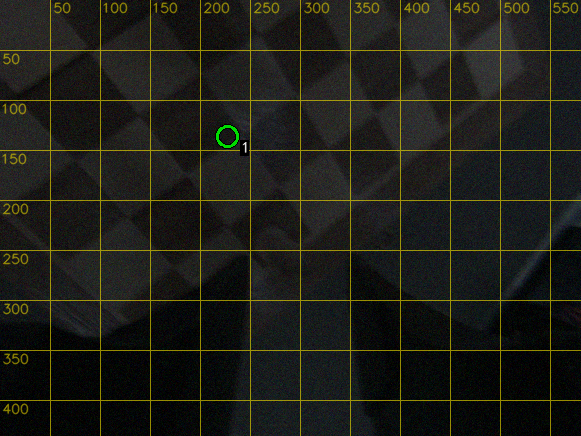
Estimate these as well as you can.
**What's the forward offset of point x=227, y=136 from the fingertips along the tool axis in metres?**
0.05 metres

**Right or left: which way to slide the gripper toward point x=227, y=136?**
Left

